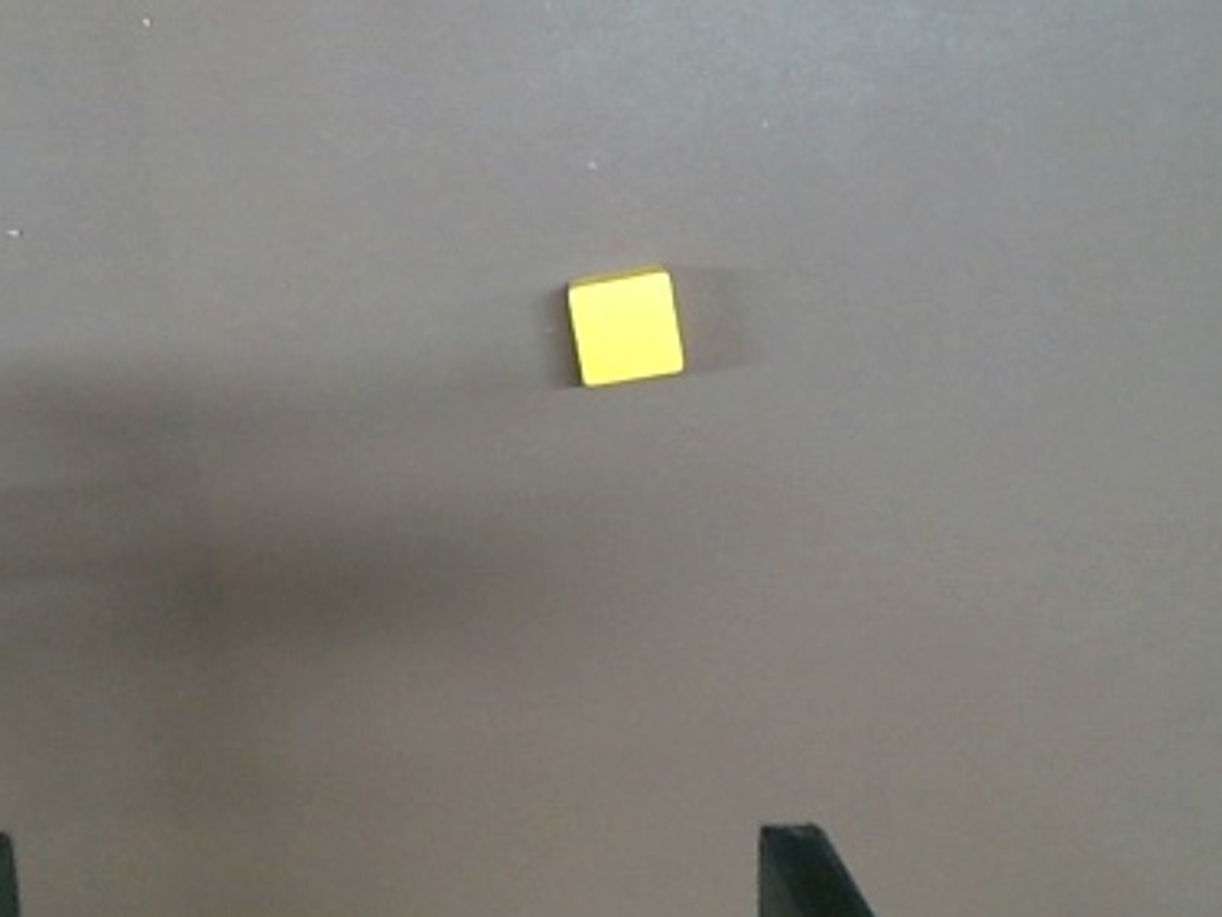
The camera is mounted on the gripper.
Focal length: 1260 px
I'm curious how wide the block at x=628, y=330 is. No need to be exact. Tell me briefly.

Roughly 5cm.

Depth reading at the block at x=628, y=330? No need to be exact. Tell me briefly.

Its depth is about 63cm.

